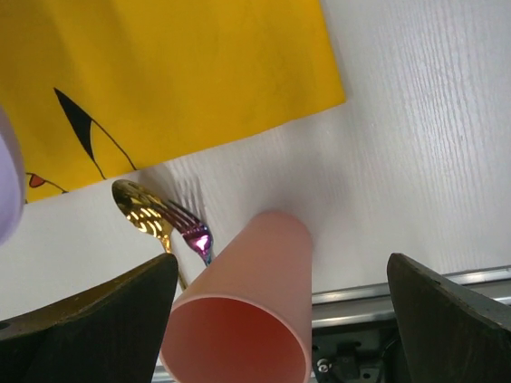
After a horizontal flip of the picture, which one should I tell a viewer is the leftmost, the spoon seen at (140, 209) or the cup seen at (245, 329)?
The cup
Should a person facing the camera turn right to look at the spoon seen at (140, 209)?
Yes
